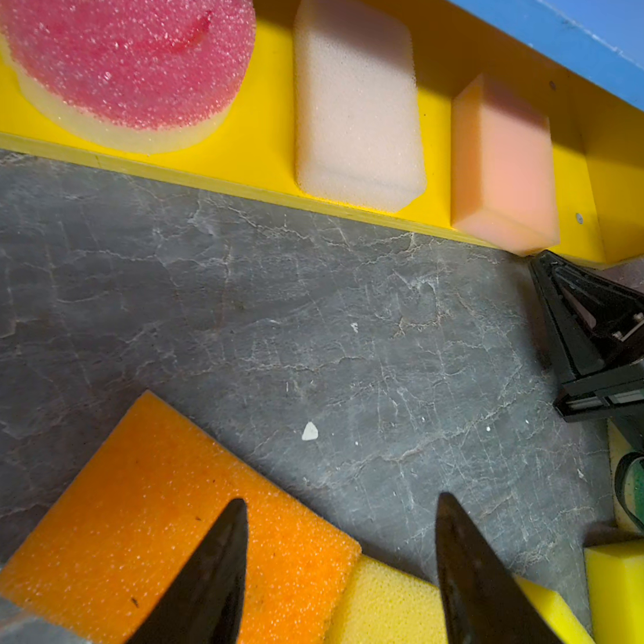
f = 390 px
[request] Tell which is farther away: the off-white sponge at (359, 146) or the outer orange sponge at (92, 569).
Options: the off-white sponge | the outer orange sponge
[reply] the off-white sponge
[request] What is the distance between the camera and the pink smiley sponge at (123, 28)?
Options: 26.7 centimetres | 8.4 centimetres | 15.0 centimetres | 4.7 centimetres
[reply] 15.0 centimetres
